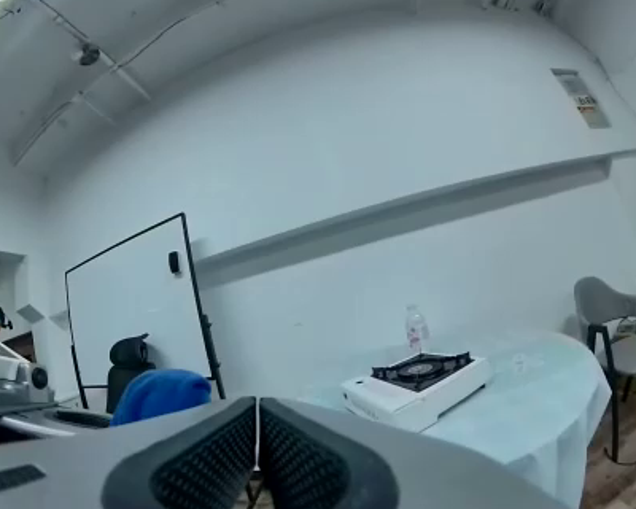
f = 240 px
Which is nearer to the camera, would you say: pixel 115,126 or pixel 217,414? pixel 217,414
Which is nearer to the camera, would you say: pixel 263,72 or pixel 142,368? pixel 142,368
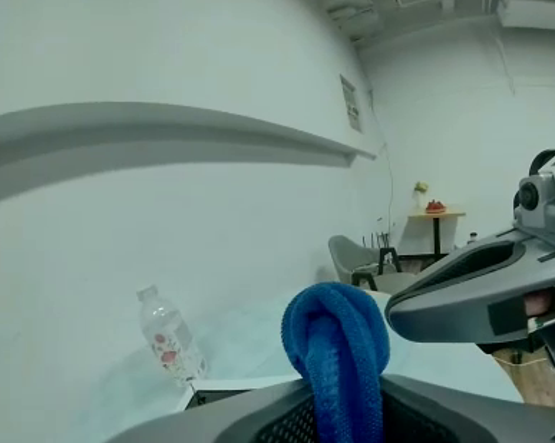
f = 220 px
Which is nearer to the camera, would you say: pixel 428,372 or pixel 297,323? pixel 297,323
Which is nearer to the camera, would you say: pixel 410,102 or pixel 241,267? pixel 241,267
